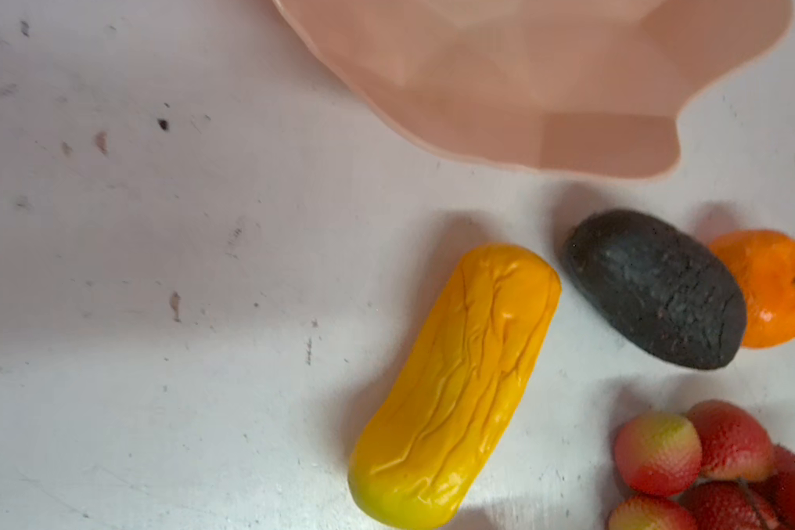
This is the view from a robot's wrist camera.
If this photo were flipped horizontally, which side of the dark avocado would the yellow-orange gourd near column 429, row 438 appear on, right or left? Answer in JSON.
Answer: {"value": "right"}
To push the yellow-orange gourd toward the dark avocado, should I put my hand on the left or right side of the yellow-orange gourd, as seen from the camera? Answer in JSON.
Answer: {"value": "left"}
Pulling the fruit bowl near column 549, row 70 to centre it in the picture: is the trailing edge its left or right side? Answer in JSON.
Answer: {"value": "right"}
